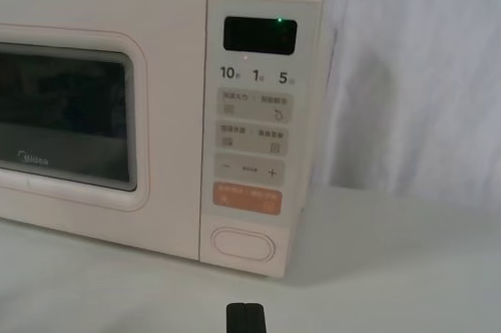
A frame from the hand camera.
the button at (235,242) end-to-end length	2.2 inches
